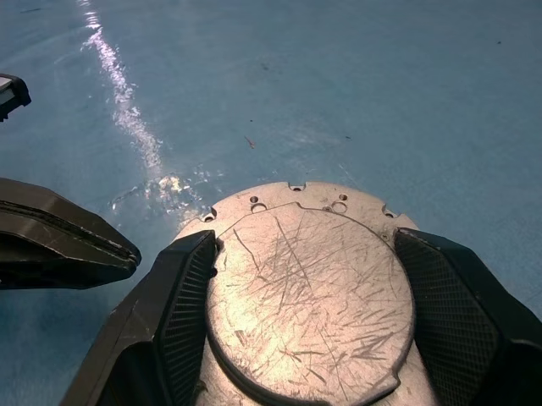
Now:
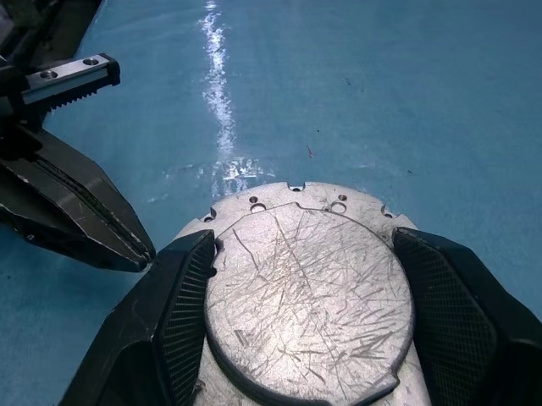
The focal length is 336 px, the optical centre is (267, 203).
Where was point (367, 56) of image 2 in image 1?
[274, 38]
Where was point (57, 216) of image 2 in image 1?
moved
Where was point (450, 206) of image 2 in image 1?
[391, 159]
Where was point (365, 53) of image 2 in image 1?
[271, 36]
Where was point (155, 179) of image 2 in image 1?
[101, 213]
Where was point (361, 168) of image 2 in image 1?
[303, 146]
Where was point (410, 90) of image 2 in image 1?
[323, 62]
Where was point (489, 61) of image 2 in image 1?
[383, 20]
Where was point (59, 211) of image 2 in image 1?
moved
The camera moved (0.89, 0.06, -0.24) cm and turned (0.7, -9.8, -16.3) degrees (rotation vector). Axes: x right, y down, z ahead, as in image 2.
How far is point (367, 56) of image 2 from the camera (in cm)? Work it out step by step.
Match in image 1: (274, 38)
Lens distortion: small
Without the rotation = (274, 38) rotated by (-0.7, 9.8, 16.3) degrees = (378, 55)
Parallax in x = 378 - 367 = 11 px
Pixels from centre = 378 - 267 = 111 px
Depth = (focal length * move right - pixels from centre * move ahead) / parallax = (336 * 0.89 - 111 * (-0.24)) / 11 = (299.04 - (-26.64)) / 11 = 325.68 / 11 = 29.6 cm
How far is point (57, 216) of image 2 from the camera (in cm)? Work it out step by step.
Match in image 1: it moved, so can't triangulate
Estimated depth ≈ 10.7 cm
